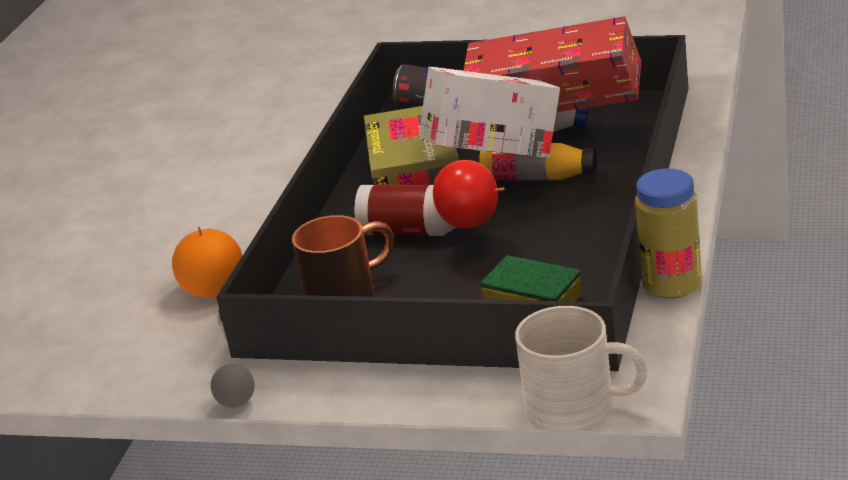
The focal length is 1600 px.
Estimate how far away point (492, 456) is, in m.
2.746
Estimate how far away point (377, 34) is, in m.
2.305
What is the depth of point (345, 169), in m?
1.955
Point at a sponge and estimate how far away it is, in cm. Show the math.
Position in the image: (531, 281)
Edges: (485, 277), (580, 279)
Apparent span = sqrt((580 - 485)^2 + (279 - 277)^2) = 95 px
Actual span ≈ 9.7 cm
Distance from the camera = focal length * actual span / apparent span = 1600 * 9.7 / 95 = 163.4 cm
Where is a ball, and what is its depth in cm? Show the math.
Position in the image: (232, 385)
Edges: (217, 401), (248, 370)
Apparent span = sqrt((248 - 217)^2 + (401 - 370)^2) = 44 px
Actual span ≈ 4.2 cm
Distance from the camera = focal length * actual span / apparent span = 1600 * 4.2 / 44 = 152.7 cm
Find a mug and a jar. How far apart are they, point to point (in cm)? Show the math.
Mug: pixel (574, 376), depth ≈ 143.2 cm
Jar: pixel (668, 233), depth ≈ 157.6 cm
Difference in the image plane ≈ 16.7 cm
Depth difference = 157.6 - 143.2 = 14.4 cm
Total distance = sqrt(difference in the image plane^2 + depth difference^2) = sqrt(16.7^2 + 14.4^2) = 22.1 cm
